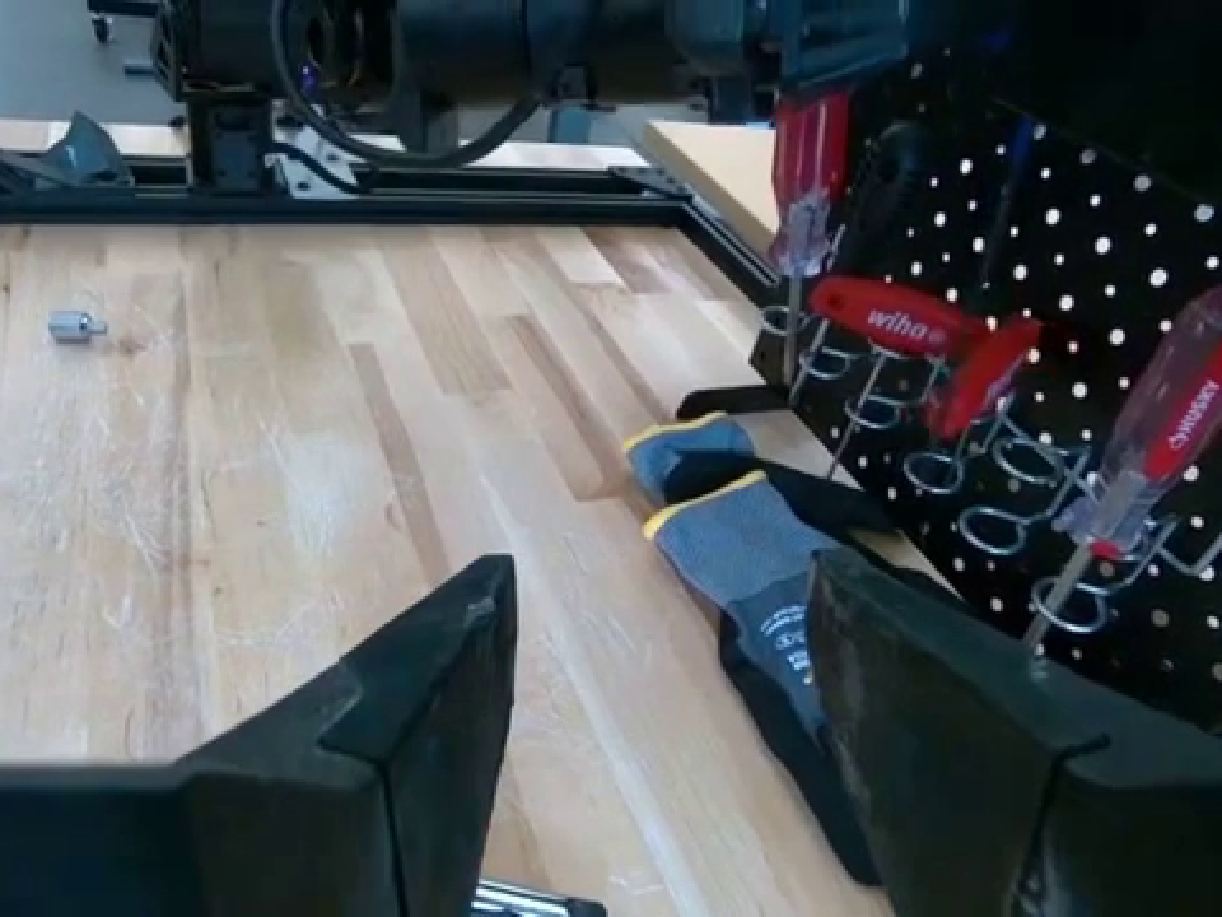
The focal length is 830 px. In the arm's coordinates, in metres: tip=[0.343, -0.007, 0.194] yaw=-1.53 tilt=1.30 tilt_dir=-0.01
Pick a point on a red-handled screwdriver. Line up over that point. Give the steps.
Red-handled screwdriver: at (1220, 342)
Going straight down, the gripper lands: below the image
Gap right in the image ≈ 0.164 m
Gap up in the image ≈ 0.118 m
Image right, in the arm's axes = (cos(yaw), sin(yaw)) = (cos(-1.53), sin(-1.53)) = (0.041, -0.999)
Image up, in the arm's axes = (-sin(yaw), cos(yaw)) = (0.999, 0.041)
Move = gap right × image right + gap up × image up = 0.164 × (0.041, -0.999) + 0.118 × (0.999, 0.041) = (0.125, -0.159) m
New position = tip + move = (0.343, -0.007) + (0.125, -0.159) = (0.468, -0.166) m
Length of the move = √(0.125² + (-0.159)²) = 0.202 m
Lined up before the move (within 0.02 m)? 0.202 ≥ 0.02, so no
